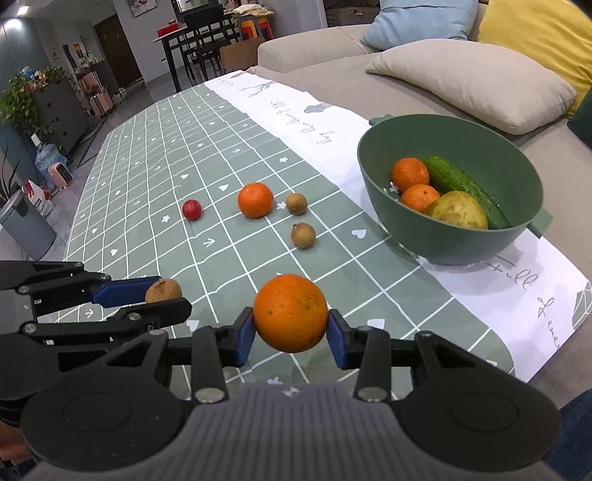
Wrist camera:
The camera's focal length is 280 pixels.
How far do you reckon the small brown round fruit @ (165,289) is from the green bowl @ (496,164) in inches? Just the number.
13.8

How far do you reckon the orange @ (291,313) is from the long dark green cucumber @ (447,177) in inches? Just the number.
9.8

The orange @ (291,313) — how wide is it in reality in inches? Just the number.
1.4

